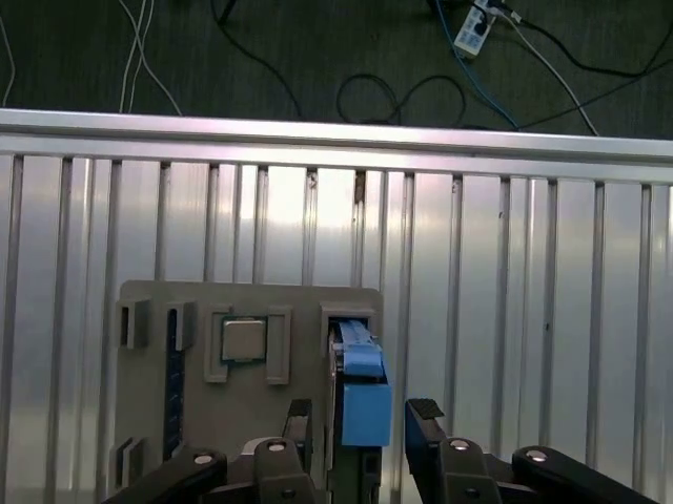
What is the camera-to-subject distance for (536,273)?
0.344 metres

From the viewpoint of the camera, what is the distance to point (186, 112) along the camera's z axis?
119.1cm

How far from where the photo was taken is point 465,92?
3.936 feet

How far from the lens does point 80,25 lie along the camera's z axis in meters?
1.196

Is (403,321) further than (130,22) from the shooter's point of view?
No

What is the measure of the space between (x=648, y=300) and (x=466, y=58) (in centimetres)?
105.8

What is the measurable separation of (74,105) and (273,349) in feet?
4.031

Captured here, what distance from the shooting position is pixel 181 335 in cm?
30.7

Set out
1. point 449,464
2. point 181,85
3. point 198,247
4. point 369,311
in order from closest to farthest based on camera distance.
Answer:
1. point 449,464
2. point 369,311
3. point 198,247
4. point 181,85

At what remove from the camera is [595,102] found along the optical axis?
1.213 metres

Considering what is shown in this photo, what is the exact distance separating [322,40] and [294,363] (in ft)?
3.670

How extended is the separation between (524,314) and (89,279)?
1.176ft

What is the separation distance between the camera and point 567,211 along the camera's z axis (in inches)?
13.59

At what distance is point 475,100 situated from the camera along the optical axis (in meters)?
1.201

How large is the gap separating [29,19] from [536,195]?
1496mm

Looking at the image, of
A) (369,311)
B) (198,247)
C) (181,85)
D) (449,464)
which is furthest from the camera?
(181,85)

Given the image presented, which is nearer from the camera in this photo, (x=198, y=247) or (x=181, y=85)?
(x=198, y=247)

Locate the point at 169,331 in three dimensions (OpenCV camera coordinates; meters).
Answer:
(-0.120, 0.055, 0.305)

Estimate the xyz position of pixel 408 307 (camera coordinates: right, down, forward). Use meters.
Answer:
(0.061, 0.041, 0.343)

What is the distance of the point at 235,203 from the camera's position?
13.46 inches

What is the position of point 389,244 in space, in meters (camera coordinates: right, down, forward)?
(0.045, -0.010, 0.342)

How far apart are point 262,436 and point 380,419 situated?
0.182m

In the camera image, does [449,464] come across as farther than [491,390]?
No
